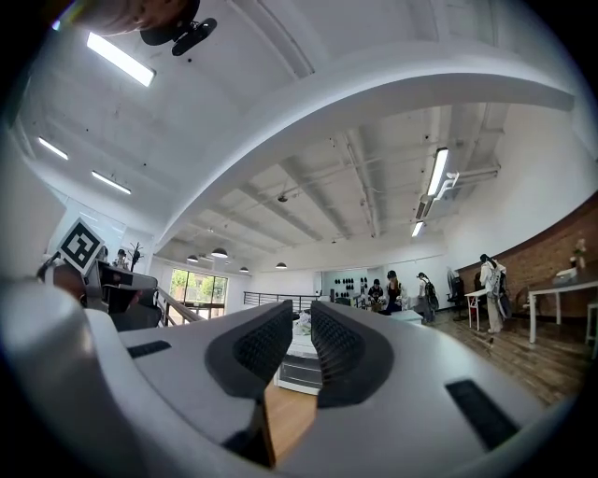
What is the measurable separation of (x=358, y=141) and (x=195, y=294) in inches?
386.50

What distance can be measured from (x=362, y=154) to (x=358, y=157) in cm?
8.6

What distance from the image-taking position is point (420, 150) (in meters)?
2.015

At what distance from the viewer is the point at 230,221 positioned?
531.3cm

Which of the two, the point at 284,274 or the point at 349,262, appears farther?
the point at 284,274

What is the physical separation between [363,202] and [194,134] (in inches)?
165.39

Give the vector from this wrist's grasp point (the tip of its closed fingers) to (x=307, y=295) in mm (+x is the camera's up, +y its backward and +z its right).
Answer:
(-3150, -6841, 272)

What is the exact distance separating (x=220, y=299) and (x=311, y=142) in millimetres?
9600

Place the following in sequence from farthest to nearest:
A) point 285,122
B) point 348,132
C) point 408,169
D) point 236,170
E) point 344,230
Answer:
point 344,230 > point 408,169 > point 348,132 > point 236,170 > point 285,122

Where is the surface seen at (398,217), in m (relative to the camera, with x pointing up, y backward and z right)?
(0.606, -4.480, 3.440)

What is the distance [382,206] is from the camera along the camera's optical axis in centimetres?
400.3

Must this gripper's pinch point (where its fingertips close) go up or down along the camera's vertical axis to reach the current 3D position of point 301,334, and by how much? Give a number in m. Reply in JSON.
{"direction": "down", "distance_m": 0.433}

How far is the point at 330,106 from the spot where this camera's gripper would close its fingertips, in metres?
1.006

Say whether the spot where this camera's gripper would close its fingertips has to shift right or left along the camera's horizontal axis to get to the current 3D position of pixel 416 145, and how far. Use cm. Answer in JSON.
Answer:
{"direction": "right", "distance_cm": 213.2}

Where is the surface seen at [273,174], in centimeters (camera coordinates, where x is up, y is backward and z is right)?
(143.1, -317.6, -70.3)

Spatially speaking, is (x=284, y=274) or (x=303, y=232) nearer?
(x=303, y=232)

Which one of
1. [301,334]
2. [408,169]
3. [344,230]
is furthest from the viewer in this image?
[344,230]

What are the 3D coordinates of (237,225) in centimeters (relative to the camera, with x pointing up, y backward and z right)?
(35.8, -563.0, -274.6)

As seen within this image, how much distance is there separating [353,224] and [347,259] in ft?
6.404

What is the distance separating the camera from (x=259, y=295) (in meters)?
7.754

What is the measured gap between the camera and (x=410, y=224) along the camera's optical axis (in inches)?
184.98

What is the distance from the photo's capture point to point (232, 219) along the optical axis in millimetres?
4894

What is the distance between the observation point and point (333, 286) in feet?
22.925

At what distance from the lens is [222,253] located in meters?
4.073

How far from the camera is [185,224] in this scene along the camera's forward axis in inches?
83.25

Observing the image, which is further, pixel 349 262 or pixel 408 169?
pixel 349 262

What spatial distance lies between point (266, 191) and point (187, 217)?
2309 mm
